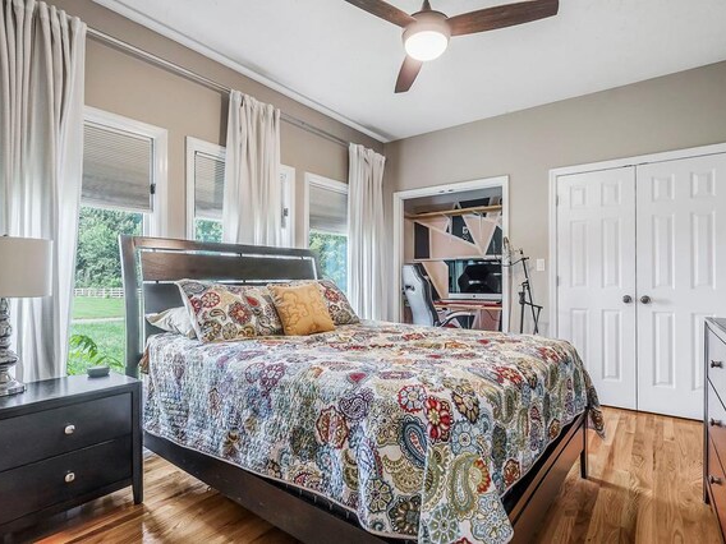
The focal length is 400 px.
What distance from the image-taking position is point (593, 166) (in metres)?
3.66

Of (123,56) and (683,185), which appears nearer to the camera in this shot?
(123,56)

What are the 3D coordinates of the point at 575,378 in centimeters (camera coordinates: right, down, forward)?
(112, 56, 209)

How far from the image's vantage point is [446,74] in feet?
11.0

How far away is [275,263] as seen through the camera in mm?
3388

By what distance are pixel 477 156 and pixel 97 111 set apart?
11.3 ft

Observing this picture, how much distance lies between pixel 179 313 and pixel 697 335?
391 centimetres

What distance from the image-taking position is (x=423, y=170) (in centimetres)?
479

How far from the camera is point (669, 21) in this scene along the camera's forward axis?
2626 mm

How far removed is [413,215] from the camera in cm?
592

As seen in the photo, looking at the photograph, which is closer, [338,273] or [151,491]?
[151,491]

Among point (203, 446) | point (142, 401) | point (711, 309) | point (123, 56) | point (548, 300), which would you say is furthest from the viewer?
point (548, 300)

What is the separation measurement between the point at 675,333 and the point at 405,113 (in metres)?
3.20

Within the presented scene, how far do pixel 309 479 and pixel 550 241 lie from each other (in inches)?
132

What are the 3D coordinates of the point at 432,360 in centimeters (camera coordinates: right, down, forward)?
(29, 37, 168)

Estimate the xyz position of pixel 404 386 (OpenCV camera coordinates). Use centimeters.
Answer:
(13, 37, 130)

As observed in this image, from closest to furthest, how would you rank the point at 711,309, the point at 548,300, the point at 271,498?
the point at 271,498 < the point at 711,309 < the point at 548,300

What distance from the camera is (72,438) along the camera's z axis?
6.00 ft

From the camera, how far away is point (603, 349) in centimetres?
363

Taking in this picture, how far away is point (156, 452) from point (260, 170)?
2186mm

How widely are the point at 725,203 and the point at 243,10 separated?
12.5ft

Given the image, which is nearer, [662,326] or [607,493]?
[607,493]

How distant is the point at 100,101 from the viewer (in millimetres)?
2522
